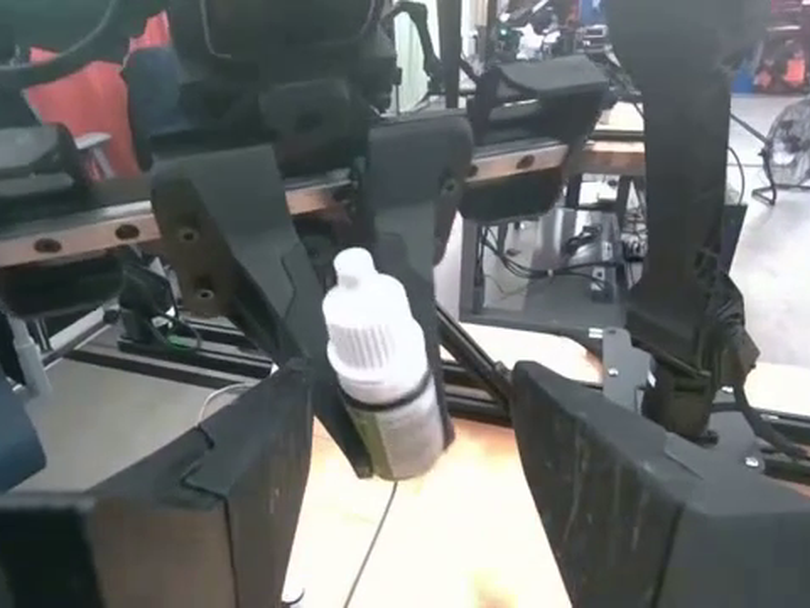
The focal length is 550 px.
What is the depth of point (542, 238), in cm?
287.0
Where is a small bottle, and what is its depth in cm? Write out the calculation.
Pixel: (378, 362)
Edges: (338, 379), (425, 346)
Apparent size = sqrt((425 - 338)**2 + (379 - 346)**2) = 93 px
True size ~ 1.7 cm
Distance from the camera = focal length * true size / apparent size = 550 * 1.7 / 93 = 10.1 cm
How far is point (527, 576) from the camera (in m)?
0.401
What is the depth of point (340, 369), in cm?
9.9
